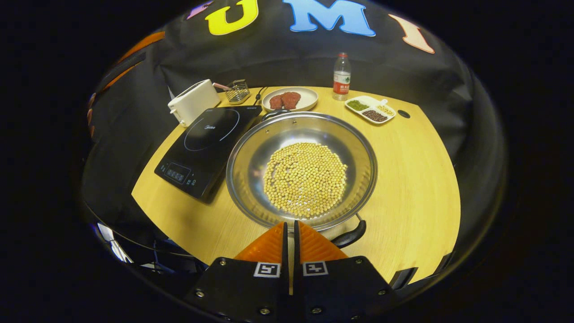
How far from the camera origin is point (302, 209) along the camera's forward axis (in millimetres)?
236

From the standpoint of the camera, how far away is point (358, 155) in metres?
0.245

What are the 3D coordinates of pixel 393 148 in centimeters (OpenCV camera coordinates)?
(28.6, -5.2, 31.0)

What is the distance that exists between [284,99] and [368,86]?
40.1 cm

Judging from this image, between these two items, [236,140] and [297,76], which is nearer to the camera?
[236,140]

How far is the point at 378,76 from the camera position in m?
0.415

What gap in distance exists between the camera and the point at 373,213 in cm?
22.6

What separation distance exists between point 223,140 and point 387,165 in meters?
0.403

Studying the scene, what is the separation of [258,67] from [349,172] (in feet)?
2.267

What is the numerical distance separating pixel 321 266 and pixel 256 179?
0.226 metres

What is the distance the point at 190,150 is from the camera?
310 millimetres

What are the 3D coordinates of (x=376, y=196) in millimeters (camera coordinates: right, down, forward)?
(178, 72, 245)

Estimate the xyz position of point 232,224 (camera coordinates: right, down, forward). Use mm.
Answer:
(-111, 135, 249)

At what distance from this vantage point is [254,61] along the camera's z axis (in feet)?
1.696

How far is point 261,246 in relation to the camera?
9.4cm

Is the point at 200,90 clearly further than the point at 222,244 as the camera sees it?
Yes

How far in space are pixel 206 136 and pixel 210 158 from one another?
10.4cm

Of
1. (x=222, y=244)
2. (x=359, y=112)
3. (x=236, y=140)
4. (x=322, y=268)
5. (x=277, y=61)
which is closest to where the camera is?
(x=322, y=268)

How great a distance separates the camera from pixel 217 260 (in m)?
0.062

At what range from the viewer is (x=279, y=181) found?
0.274 meters

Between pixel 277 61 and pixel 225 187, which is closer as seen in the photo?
pixel 225 187

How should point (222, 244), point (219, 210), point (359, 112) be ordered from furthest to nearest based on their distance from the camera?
point (359, 112)
point (219, 210)
point (222, 244)

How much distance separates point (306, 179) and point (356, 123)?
0.278 m
